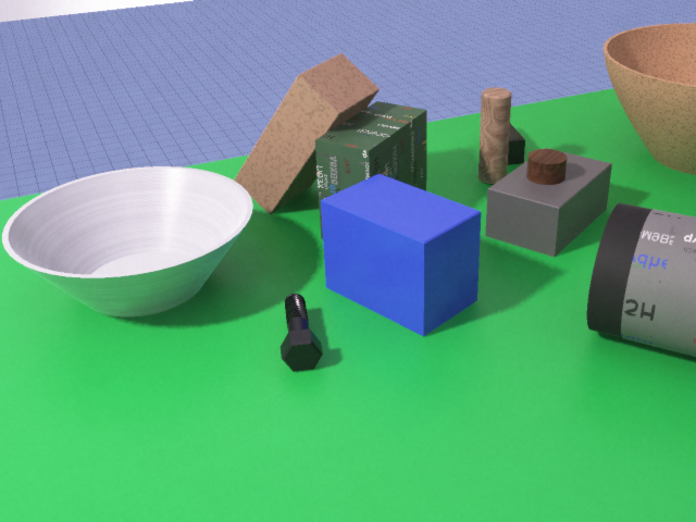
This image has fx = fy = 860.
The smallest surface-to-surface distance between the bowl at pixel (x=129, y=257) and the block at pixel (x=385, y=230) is 3.5 cm.
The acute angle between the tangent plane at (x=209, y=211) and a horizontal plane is 54°.
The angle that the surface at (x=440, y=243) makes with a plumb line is 0°.
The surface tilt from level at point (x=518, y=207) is 90°.
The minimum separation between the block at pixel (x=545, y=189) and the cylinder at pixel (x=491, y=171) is 2.5 cm.
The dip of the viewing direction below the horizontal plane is 30°.
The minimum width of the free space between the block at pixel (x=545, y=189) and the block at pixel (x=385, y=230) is 5.7 cm.
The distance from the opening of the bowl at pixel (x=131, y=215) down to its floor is 3.7 cm.
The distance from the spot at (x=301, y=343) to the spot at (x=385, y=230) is 6.3 cm.
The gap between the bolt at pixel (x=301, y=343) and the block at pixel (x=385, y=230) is 2.3 cm.
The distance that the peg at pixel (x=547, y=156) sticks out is 1.2 cm.
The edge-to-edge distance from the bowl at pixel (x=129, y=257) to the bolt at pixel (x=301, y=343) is 3.6 cm.
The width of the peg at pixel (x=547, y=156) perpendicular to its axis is 2.1 cm.
